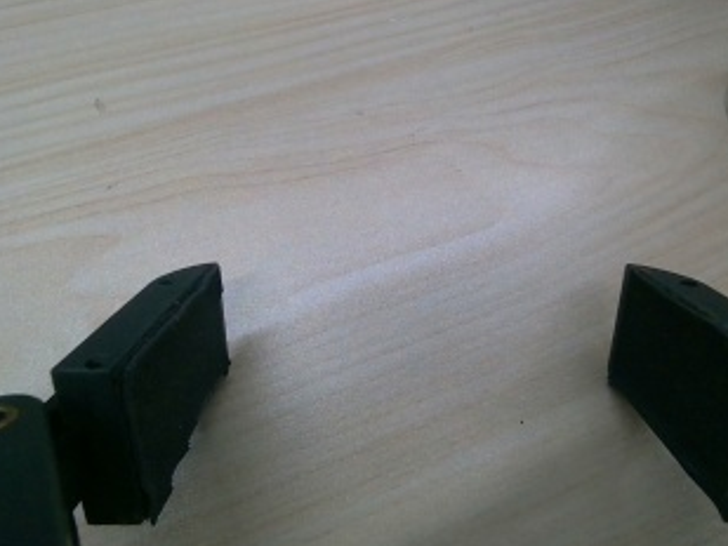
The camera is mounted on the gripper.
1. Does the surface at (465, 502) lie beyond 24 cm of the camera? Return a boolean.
false
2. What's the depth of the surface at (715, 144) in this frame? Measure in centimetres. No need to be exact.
approximately 17 cm
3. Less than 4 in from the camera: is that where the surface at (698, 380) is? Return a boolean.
true
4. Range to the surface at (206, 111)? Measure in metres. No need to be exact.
approximately 0.16 m
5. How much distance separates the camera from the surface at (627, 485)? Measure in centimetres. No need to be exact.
approximately 11 cm
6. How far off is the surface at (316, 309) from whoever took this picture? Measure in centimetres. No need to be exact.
approximately 13 cm
